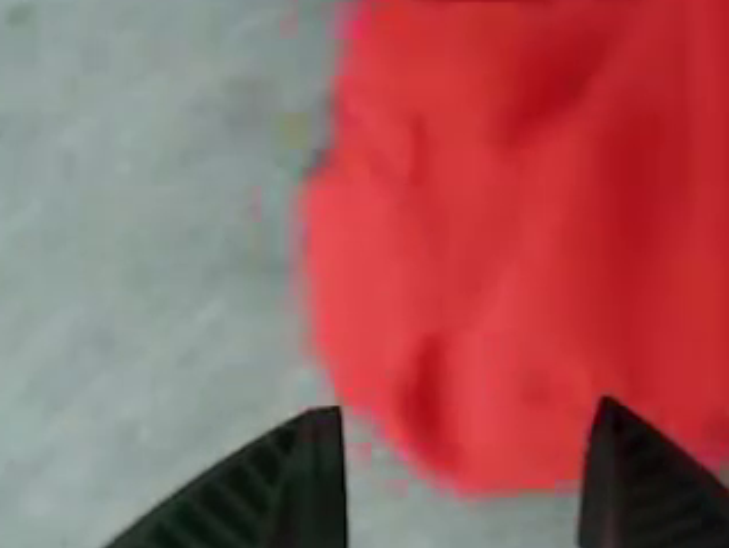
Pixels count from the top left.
[request] From where this photo was taken, how far away is the spot at x=450, y=406? No need to be exact. Tell me briefly.
[reply] Estimated at 229 millimetres.
[request] Guess how far the spot at x=303, y=365 is from the lens. No need to be exact. Tell me briefly.
[reply] 238 millimetres from the camera.
[request] Depth estimate for the spot at x=285, y=122, please. No need to be exact. Tell me briefly.
[reply] Roughly 227 millimetres.
[request] Tell me the distance from the camera to the spot at x=372, y=76. No need to be exact. Tell me briefly.
[reply] It's 218 millimetres away.
[request] What's the distance from my viewpoint to the spot at x=693, y=274? No need to be exact. Tell me briefly.
[reply] Its depth is about 215 millimetres.
[request] What depth would a depth sensor at the camera report for the spot at x=500, y=202? No need to be exact. Tell me briefly.
[reply] Close to 220 millimetres.
